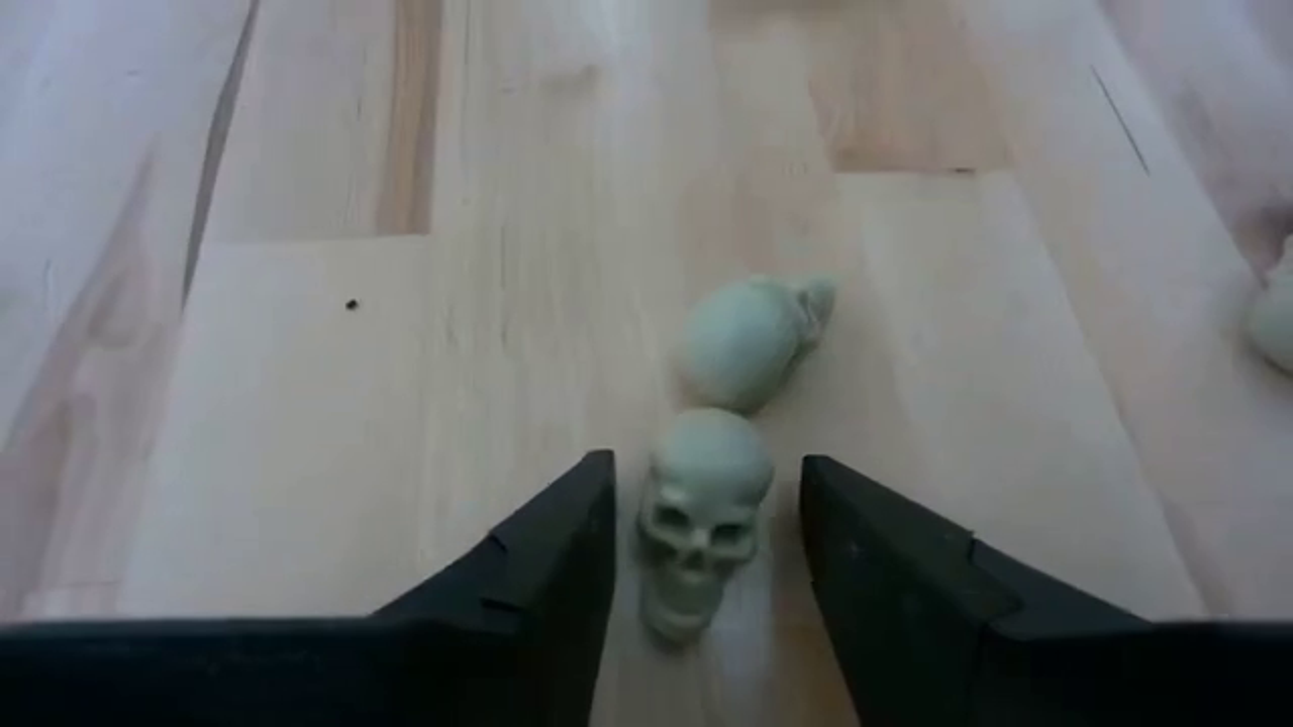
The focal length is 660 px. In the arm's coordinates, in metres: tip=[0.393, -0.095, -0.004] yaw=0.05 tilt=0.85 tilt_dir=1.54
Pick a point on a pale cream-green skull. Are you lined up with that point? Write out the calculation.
Pale cream-green skull: pixel (706, 511)
Going straight down, the gripper lands at: (712, 483)
Offset right in the picture ≈ -0.003 m
Offset up in the picture ≈ -0.008 m
Picture right, in the arm's axes = (cos(yaw), sin(yaw)) = (cos(0.05), sin(0.05)) = (0.999, 0.050)
Picture up, in the arm's axes = (-sin(yaw), cos(yaw)) = (-0.050, 0.999)
Move = offset right × picture right + offset up × picture up = -0.003 × (0.999, 0.050) + (-0.008) × (-0.050, 0.999) = (-0.003, -0.008) m
New position = tip + move = (0.393, -0.095) + (-0.003, -0.008) = (0.390, -0.103) m
Length of the move = √((-0.003)² + (-0.008)²) = 0.009 m
Lined up (within 0.02 m)? 0.009 < 0.02, so yes
